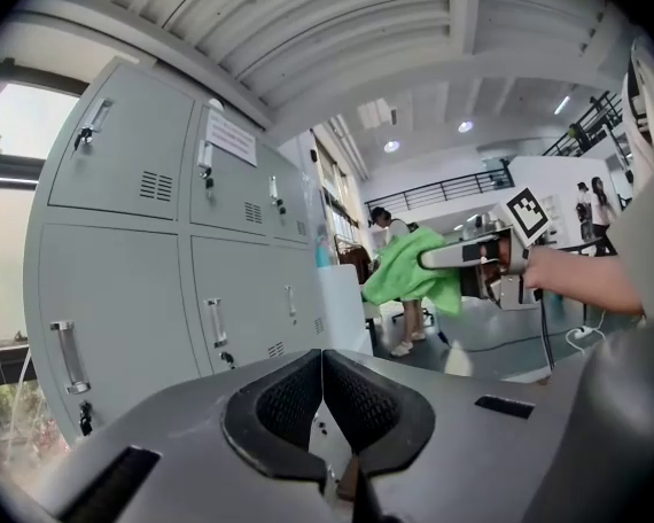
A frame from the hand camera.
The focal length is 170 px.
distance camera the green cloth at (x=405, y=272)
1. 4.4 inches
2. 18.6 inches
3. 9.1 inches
3
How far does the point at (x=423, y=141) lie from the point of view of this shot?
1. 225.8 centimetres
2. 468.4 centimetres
2
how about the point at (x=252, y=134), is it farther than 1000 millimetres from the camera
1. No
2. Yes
1
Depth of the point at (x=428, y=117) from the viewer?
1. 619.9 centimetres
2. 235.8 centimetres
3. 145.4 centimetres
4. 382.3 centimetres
4
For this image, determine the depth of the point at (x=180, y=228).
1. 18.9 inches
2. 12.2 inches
2
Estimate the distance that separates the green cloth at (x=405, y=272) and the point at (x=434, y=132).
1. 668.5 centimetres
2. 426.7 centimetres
1
